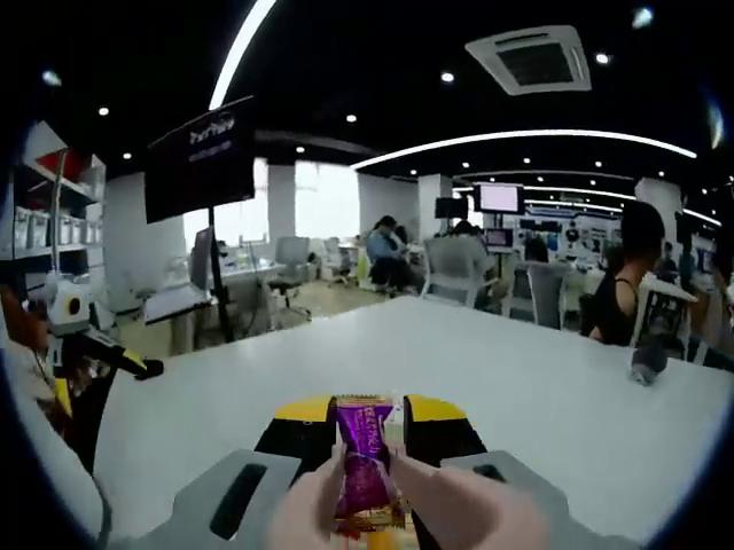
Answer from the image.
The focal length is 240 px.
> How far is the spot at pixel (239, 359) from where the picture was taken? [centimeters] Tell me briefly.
The z-distance from the camera to the spot at pixel (239, 359) is 53.9 centimeters.
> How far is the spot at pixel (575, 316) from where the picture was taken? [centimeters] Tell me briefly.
The z-distance from the camera to the spot at pixel (575, 316) is 246.8 centimeters.
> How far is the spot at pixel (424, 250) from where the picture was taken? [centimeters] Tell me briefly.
The z-distance from the camera to the spot at pixel (424, 250) is 189.8 centimeters.
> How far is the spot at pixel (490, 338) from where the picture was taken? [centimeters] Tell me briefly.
The z-distance from the camera to the spot at pixel (490, 338) is 64.1 centimeters.
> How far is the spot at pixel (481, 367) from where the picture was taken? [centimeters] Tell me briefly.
The z-distance from the camera to the spot at pixel (481, 367) is 49.9 centimeters.
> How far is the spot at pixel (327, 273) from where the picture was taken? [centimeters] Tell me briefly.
The z-distance from the camera to the spot at pixel (327, 273) is 469.8 centimeters.
